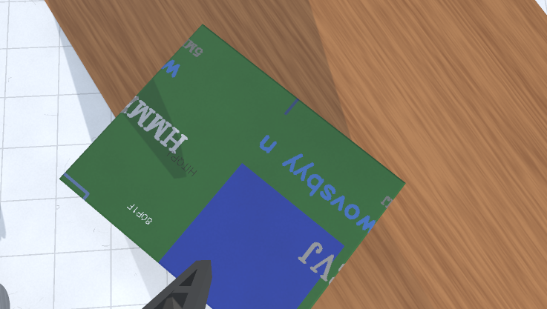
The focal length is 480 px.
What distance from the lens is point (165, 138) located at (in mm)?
178

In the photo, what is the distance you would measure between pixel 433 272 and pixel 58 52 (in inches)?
8.55

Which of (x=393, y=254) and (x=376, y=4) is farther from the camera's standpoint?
(x=376, y=4)

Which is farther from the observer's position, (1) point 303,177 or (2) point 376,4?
(2) point 376,4

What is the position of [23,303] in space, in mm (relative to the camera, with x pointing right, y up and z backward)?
(-115, -69, -221)

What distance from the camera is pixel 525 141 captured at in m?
0.244

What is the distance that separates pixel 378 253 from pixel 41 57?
19.5cm

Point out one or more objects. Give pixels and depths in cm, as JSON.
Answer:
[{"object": "box", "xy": [234, 184], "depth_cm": 17.5}]

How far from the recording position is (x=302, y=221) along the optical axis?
174mm

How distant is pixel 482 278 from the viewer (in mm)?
229

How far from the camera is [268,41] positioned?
249 mm

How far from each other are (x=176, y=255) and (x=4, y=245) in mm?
108

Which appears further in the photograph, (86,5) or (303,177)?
(86,5)

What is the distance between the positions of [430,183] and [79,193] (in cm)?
16.2

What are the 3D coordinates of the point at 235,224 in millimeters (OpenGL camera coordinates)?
(-14, -25, -172)

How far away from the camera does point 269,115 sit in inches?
7.13

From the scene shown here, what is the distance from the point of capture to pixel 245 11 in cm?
25.2

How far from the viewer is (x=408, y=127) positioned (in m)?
0.243
